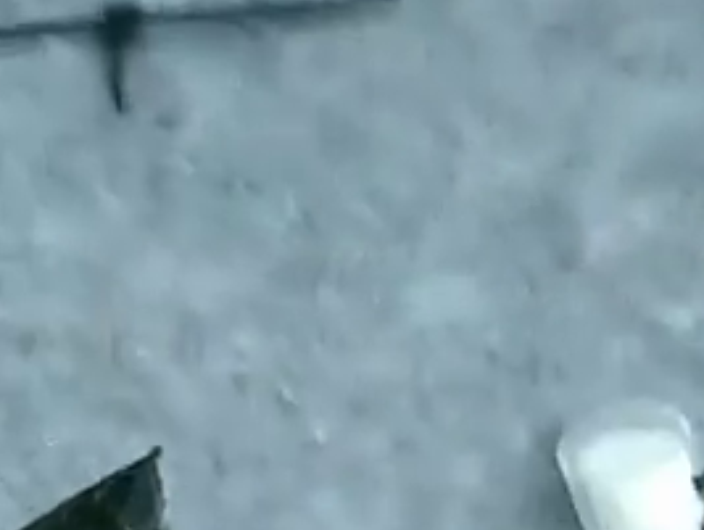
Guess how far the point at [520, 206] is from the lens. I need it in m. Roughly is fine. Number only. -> 0.16
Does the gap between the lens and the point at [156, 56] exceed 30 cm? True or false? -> false
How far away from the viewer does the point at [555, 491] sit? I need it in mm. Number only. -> 175
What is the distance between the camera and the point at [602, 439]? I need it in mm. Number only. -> 171
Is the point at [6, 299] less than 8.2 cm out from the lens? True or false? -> false
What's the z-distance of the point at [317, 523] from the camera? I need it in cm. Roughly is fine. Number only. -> 18
